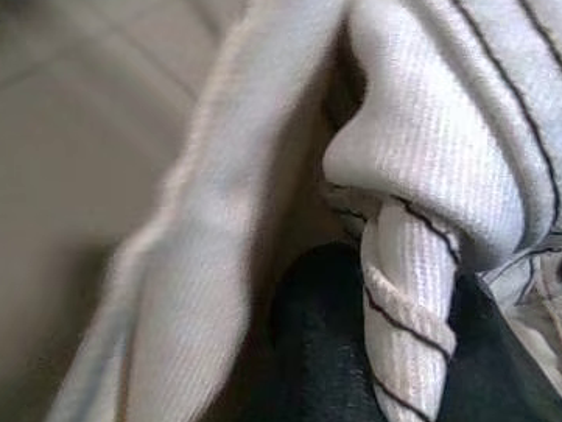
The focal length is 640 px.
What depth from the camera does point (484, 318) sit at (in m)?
0.065

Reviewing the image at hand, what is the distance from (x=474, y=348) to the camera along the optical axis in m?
0.063

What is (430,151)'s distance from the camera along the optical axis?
63mm

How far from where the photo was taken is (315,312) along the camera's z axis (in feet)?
0.216

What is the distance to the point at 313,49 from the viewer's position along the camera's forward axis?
0.073m

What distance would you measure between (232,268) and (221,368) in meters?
0.013

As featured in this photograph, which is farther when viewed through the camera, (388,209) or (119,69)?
(119,69)

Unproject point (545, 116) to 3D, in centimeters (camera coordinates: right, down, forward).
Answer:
(2.8, -1.0, 6.5)

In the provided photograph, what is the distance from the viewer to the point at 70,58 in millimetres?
1005

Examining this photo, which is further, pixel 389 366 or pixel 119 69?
pixel 119 69

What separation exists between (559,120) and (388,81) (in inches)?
0.76

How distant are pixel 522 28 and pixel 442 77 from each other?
0.011 meters

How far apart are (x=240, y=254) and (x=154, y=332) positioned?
0.014 metres

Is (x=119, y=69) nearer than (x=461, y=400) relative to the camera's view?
No

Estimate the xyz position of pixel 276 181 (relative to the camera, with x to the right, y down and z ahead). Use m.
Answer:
(-0.001, -0.004, 0.081)

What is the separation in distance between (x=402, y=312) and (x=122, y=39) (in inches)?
41.84

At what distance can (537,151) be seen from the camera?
65 millimetres

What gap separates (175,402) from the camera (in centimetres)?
7.8

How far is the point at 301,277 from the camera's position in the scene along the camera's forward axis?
0.071 meters

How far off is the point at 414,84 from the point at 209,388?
44 mm

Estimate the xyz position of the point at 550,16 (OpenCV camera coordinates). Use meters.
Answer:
(0.029, -0.021, 0.067)
